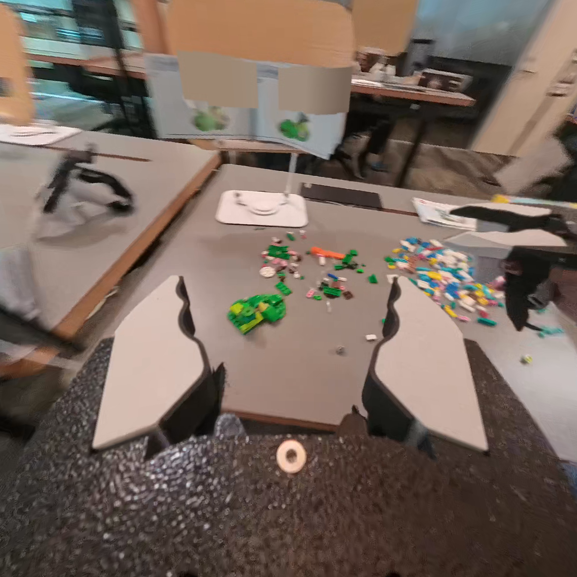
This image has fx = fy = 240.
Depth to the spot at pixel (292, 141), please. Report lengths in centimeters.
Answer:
Close to 49.5 cm.
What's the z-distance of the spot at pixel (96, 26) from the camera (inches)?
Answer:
I'd estimate 88.9 in.
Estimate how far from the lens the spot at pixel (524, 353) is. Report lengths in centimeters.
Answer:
Estimated at 41.3 cm.
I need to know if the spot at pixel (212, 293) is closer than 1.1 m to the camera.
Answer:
yes
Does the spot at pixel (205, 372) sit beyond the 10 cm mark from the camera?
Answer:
no
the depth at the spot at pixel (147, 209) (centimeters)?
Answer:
Estimated at 51.5 cm.
